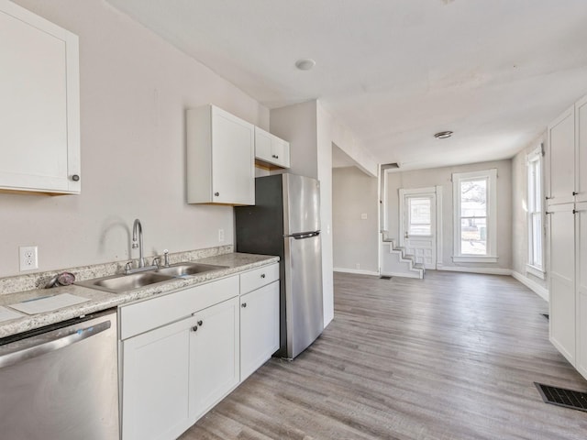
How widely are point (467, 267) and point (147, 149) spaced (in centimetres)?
721

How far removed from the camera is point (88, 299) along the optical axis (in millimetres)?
1228

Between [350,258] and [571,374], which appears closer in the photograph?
[571,374]

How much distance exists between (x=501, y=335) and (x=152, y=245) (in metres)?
3.68

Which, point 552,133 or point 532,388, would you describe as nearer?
point 532,388

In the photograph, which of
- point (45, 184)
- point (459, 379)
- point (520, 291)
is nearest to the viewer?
point (45, 184)

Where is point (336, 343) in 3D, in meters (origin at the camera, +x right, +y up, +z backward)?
(0.45, -1.29, -2.89)

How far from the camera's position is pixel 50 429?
1.03 meters

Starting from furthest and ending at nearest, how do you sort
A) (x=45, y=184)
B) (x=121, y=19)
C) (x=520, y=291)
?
(x=520, y=291)
(x=121, y=19)
(x=45, y=184)

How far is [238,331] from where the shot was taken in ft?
6.68

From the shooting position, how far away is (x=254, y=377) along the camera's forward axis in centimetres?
229

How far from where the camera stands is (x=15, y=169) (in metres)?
1.18

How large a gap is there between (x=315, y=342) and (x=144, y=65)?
2.90 m

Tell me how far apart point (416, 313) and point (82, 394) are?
147 inches

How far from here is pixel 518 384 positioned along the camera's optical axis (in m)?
2.17

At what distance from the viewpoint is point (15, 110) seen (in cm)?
118

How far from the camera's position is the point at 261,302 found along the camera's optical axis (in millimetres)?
2318

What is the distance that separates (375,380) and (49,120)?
106 inches

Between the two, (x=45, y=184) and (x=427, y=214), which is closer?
(x=45, y=184)

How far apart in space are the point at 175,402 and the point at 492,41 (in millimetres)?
3307

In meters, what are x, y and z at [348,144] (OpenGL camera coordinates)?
(0.84, 1.16, -4.22)

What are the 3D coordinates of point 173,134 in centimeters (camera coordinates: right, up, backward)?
(-96, 69, -221)

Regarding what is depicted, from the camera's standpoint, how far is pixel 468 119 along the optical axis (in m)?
3.73
